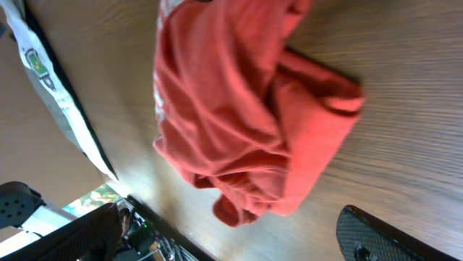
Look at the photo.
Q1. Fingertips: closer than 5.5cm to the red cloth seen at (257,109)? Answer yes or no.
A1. No

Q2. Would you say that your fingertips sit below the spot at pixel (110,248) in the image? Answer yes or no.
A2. No

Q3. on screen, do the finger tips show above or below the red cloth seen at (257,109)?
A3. Below

